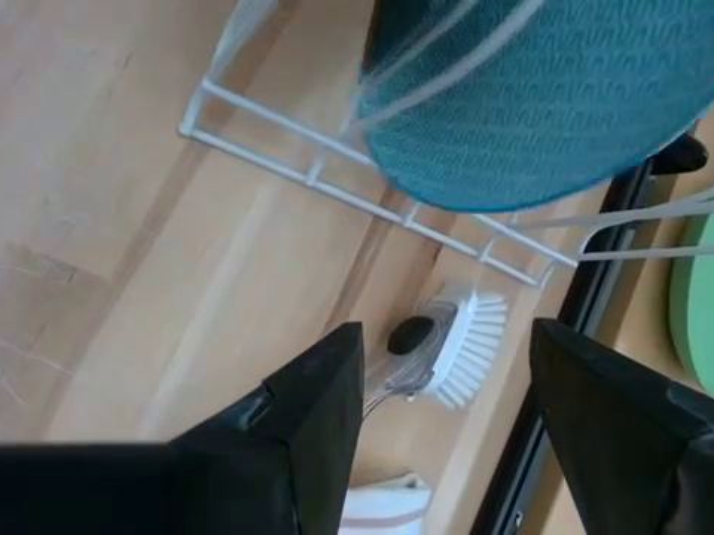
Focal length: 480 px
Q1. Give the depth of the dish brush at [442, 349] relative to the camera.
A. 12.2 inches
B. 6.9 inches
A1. A

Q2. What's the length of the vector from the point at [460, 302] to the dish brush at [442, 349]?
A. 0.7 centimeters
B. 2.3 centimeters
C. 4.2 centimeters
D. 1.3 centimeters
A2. C

